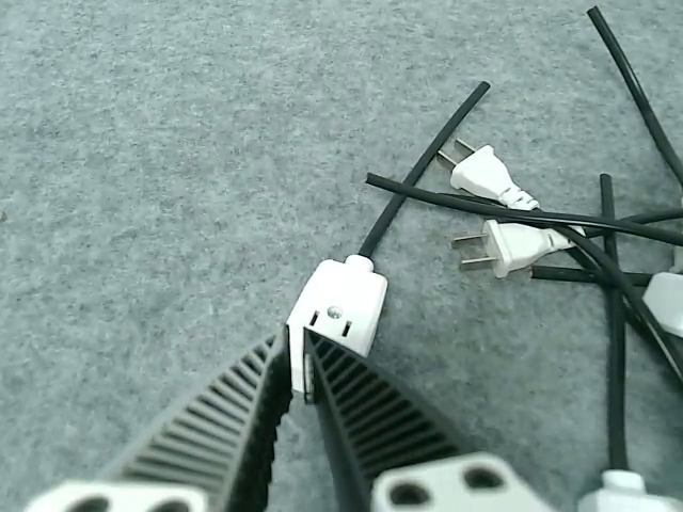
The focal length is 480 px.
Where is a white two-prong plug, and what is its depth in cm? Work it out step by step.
Location: (513, 245)
Edges: (503, 224), (522, 267)
Size in the image = √((522 − 503)² + (267 − 224)²) = 47 px
Actual size ≈ 2.0 cm
Distance from the camera = focal length × actual size / size in the image = 480 × 2.0 / 47 = 20.4 cm
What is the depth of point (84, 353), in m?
0.185
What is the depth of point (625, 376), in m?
0.181
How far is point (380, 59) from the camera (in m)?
0.279
